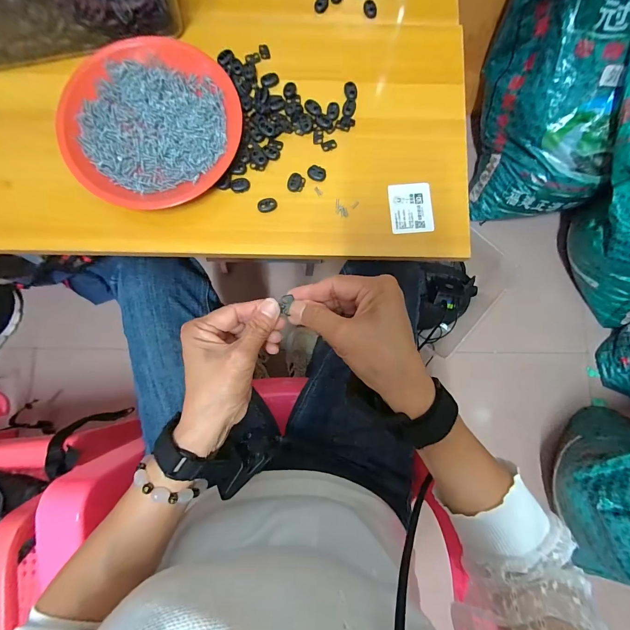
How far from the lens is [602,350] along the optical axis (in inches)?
32.86

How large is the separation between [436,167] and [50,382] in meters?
1.018

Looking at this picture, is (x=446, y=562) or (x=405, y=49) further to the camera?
(x=405, y=49)

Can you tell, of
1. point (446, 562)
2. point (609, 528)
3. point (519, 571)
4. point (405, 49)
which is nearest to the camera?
point (519, 571)

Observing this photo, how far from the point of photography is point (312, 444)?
41.6cm

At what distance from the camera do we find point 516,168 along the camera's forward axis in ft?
2.571

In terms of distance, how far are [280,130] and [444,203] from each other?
0.689 feet

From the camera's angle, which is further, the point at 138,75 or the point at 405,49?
the point at 405,49

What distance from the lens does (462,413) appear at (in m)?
1.187

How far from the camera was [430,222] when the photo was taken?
0.377 m

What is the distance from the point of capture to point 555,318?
932 millimetres

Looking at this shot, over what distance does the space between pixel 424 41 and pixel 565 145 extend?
523 mm

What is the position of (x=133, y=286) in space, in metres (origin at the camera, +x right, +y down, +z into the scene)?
(-0.234, -0.036, 0.413)

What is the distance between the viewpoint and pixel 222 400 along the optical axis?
24.2cm

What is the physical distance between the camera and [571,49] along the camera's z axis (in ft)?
2.131

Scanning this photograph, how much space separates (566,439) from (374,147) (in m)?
0.831

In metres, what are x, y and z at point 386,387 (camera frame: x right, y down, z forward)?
(0.051, 0.053, 0.227)

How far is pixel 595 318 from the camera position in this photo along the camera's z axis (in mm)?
855

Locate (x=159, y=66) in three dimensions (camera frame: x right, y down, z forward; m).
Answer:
(-0.178, -0.282, 0.378)

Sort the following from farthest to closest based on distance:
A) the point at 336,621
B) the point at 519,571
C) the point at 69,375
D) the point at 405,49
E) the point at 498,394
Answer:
the point at 498,394, the point at 69,375, the point at 405,49, the point at 519,571, the point at 336,621

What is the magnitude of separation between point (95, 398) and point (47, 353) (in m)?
0.174

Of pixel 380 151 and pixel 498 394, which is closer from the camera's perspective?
pixel 380 151

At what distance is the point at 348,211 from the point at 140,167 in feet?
0.791
